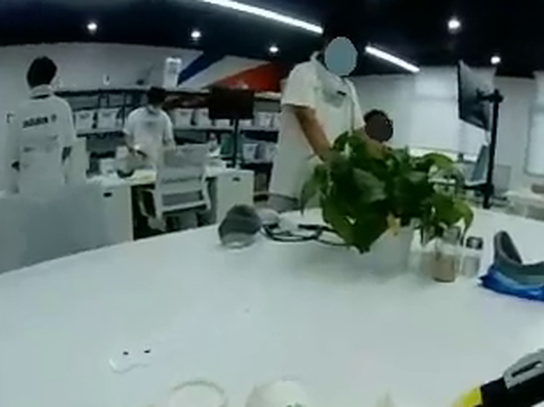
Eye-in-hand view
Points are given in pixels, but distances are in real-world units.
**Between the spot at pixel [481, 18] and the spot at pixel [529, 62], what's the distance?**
Estimated: 61.4 inches.

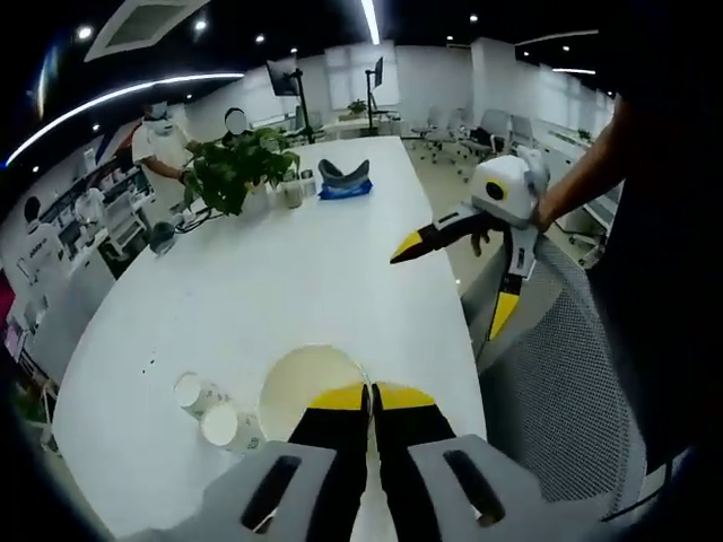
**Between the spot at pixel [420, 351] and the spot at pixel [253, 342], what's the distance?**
Estimated: 10.8 inches.

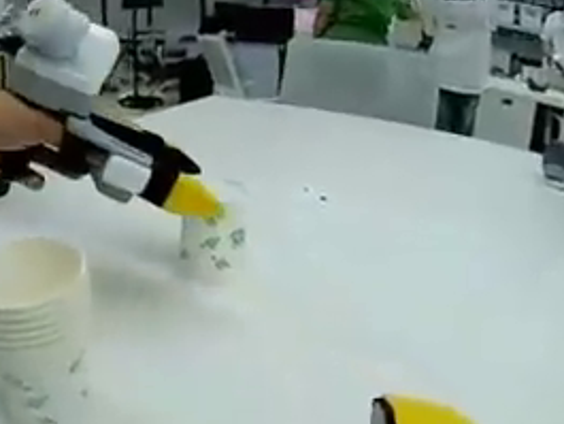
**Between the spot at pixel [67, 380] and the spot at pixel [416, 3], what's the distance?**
Estimated: 96.4 inches.

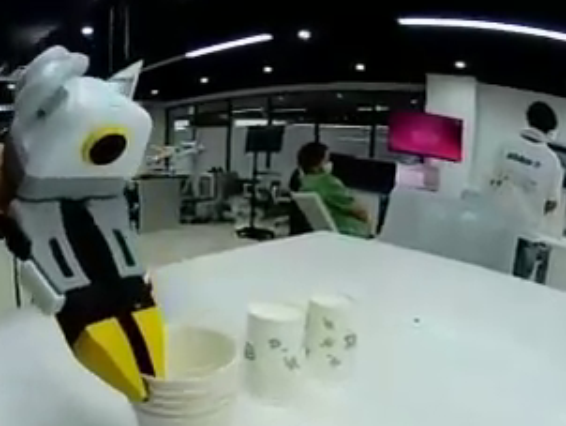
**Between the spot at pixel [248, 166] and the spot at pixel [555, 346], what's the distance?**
Estimated: 204.3 inches.

